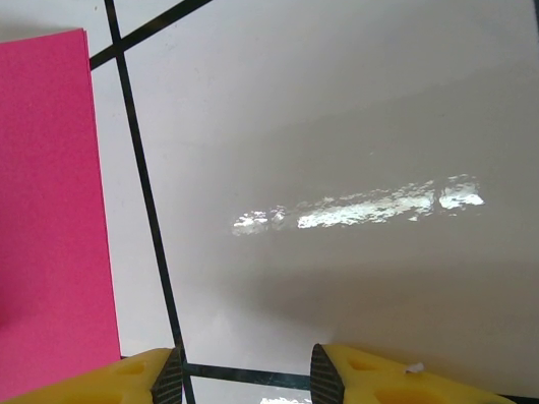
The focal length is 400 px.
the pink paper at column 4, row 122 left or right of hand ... Left
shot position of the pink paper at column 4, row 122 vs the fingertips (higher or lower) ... Higher
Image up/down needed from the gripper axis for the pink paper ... Up
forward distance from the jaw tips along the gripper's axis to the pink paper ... 7.5 cm
